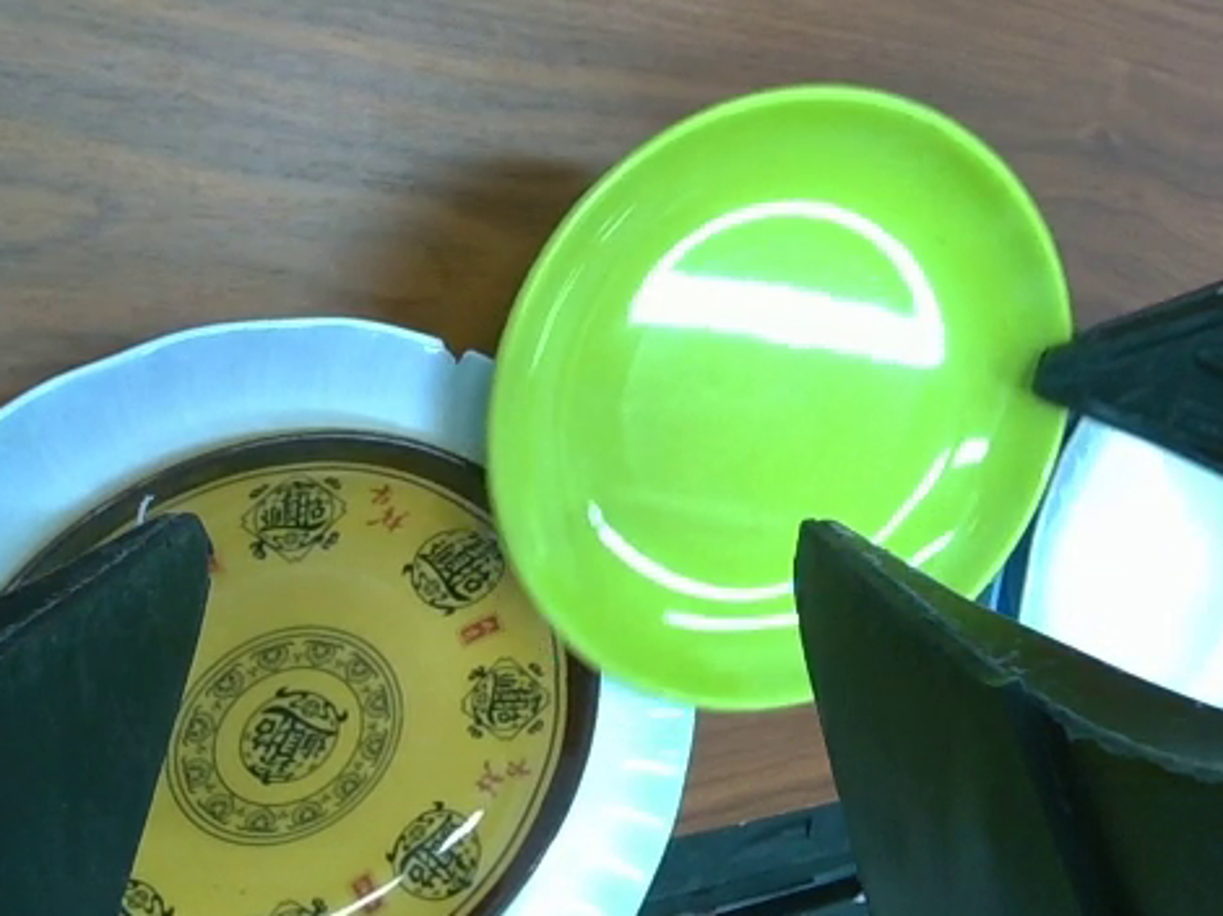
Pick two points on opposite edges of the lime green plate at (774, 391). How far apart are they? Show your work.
Physical size ≈ 14.7 cm
Opposite edges: (511, 558), (1043, 222)
Apparent size = √((1043 − 511)² + (558 − 222)²) = 629 px
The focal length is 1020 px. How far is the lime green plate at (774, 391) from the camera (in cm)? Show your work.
Depth = focal length × physical size / apparent size = 1020 × 14.7 / 629 = 23.8 cm
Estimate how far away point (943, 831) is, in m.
0.093
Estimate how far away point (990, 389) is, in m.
0.258
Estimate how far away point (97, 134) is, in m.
0.224
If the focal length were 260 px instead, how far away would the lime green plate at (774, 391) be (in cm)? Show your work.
Depth = focal length × physical size / apparent size = 260 × 14.7 / 629 = 6.1 cm
